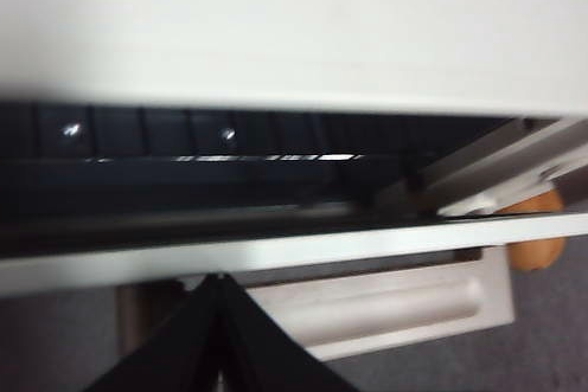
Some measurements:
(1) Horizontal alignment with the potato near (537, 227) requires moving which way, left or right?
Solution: Right.
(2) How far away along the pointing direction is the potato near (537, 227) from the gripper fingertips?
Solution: ~86 mm.
